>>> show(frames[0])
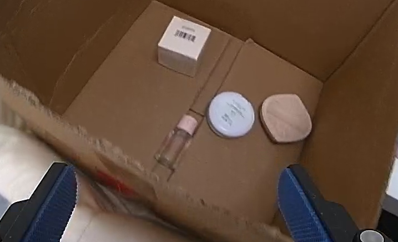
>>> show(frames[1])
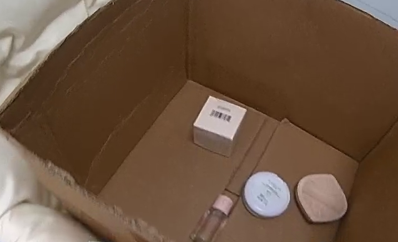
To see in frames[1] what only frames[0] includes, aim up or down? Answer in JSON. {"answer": "down"}
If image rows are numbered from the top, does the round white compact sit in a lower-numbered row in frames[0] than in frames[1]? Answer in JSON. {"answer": "yes"}
